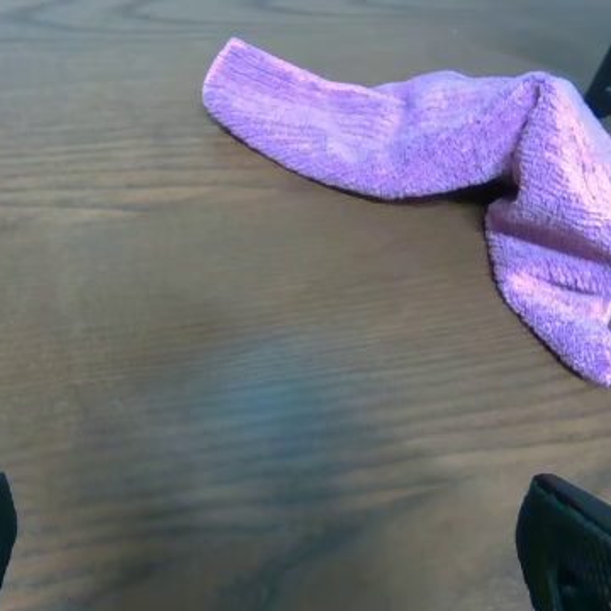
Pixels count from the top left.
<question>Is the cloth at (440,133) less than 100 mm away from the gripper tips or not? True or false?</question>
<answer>False.</answer>
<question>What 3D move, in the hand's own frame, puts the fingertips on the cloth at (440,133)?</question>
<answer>99 mm right; 24 mm up; 246 mm forward.</answer>
